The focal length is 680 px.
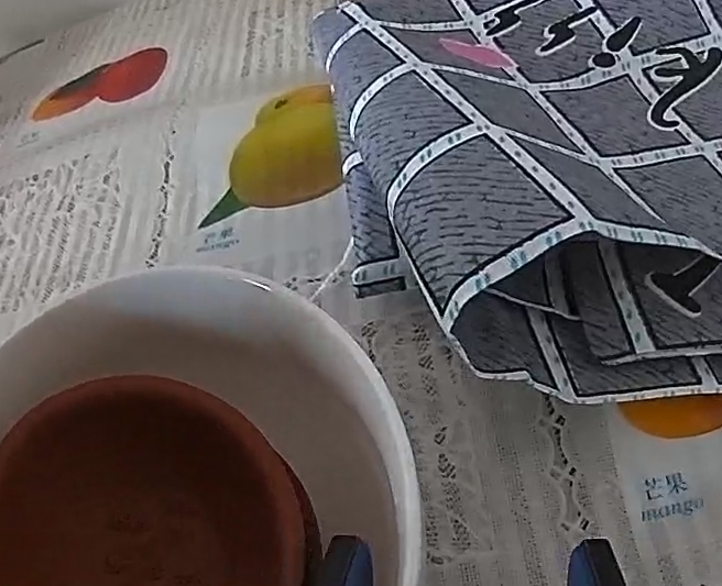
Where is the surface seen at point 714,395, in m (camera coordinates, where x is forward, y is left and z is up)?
(0.162, -0.094, -0.026)

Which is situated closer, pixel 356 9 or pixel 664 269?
pixel 664 269

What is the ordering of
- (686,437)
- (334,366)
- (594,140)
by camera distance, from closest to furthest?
(334,366)
(686,437)
(594,140)

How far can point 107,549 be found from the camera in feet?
0.42

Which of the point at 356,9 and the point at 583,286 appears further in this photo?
the point at 356,9

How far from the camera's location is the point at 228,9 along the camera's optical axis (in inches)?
14.78

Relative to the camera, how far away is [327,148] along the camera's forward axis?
260 millimetres

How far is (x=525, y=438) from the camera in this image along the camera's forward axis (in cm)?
16.9

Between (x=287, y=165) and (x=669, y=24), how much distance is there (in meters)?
0.15

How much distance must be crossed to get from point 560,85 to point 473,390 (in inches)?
4.13

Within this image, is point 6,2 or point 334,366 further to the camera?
point 6,2

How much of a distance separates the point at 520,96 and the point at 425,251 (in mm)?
81

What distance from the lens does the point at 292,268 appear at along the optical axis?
8.95 inches

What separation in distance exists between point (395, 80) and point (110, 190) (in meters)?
0.15

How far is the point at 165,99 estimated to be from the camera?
0.32 m

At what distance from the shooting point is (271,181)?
258 millimetres

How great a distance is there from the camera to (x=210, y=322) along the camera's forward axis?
15.0cm

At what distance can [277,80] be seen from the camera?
306 mm

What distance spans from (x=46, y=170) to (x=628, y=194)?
0.27 m

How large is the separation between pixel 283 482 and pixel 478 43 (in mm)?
165

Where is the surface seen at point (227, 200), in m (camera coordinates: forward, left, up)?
(0.257, 0.052, 0.036)

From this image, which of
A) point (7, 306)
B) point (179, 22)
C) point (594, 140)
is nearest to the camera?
point (594, 140)

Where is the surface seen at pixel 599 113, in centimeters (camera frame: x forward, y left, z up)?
(19.6, -7.1, 5.7)
